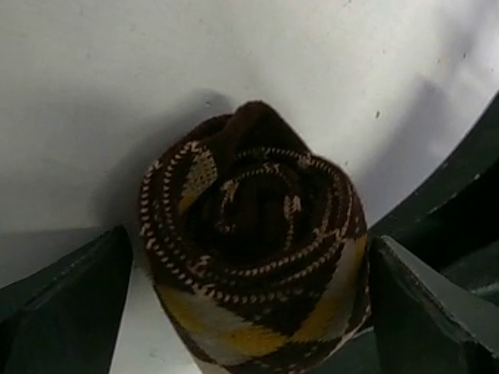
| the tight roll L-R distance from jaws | right: 0.4 centimetres |
